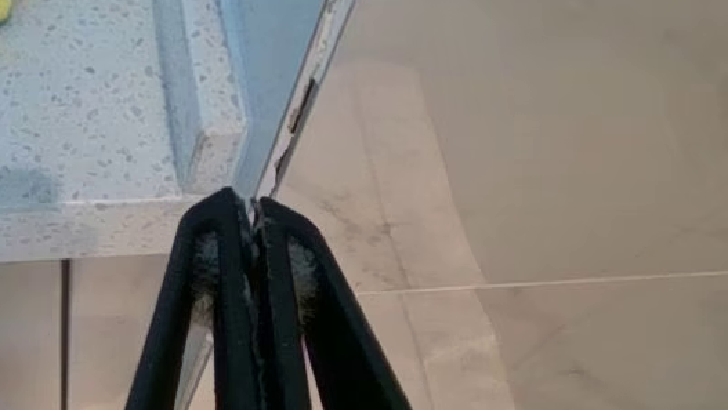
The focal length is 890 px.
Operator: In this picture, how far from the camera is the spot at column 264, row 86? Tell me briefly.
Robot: Maybe 255 millimeters.
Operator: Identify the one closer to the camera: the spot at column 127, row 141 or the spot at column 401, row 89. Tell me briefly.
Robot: Closer: the spot at column 401, row 89
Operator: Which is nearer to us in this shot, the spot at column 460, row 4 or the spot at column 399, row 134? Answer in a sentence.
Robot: It's the spot at column 460, row 4.
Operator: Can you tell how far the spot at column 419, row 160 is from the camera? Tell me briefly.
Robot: Roughly 266 millimeters from the viewpoint.
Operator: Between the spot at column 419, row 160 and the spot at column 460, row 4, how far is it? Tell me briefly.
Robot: Around 65 millimeters.
